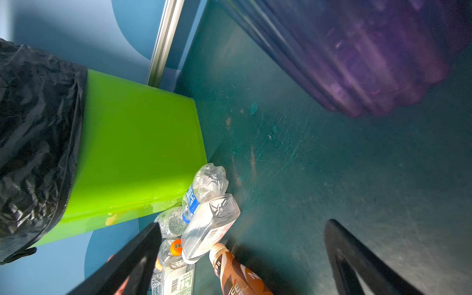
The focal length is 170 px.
What's the planar correction from the current tool axis to the brown bottle?
1 centimetre to the right, 18 centimetres down

The brown bottle: how far in front of the fingers, along the direction the hand points?
5 centimetres

